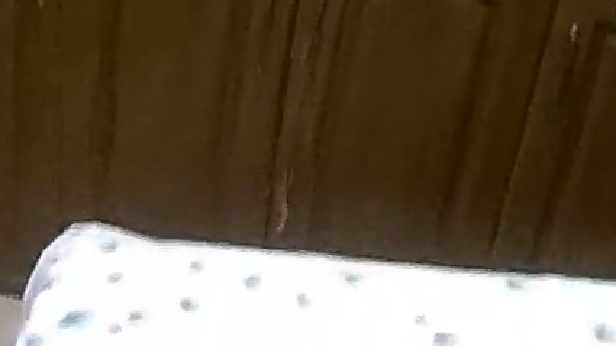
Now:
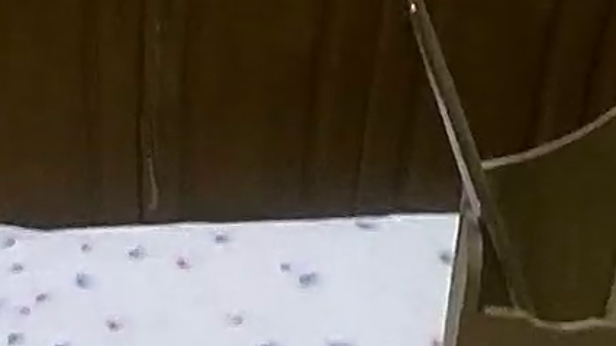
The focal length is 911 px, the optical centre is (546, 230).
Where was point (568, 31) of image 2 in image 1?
out of view
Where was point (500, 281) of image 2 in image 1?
out of view
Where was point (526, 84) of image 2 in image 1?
out of view
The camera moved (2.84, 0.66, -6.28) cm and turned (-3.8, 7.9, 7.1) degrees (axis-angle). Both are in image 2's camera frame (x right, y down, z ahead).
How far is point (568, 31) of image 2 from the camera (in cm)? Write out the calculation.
Same point in image 1: out of view, so can't triangulate
Depth ≈ 137.7 cm
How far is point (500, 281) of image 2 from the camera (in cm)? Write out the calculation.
Same point in image 1: out of view, so can't triangulate
Depth ≈ 35.7 cm
